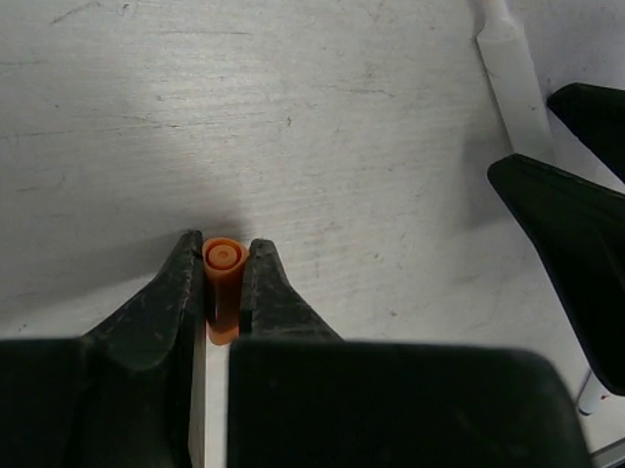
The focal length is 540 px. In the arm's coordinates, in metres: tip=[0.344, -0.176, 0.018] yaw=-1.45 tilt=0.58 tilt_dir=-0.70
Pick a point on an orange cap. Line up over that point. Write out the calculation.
Orange cap: pixel (223, 288)
Going straight down, the gripper lands at: (224, 239)
Error right in the image ~ -0.011 m
Error up in the image ~ 0.004 m
Image right, in the arm's axes = (cos(yaw), sin(yaw)) = (cos(-1.45), sin(-1.45)) = (0.121, -0.993)
Image up, in the arm's axes = (-sin(yaw), cos(yaw)) = (0.993, 0.121)
Move = error right * image right + error up * image up = -0.011 * (0.121, -0.993) + 0.004 * (0.993, 0.121) = (0.003, 0.011) m
New position = tip + move = (0.344, -0.176) + (0.003, 0.011) = (0.347, -0.165) m
Distance to move = sqrt(0.003**2 + 0.011**2) = 0.011 m
Lined up before moving (within 0.02 m)? 0.011 < 0.02, so yes
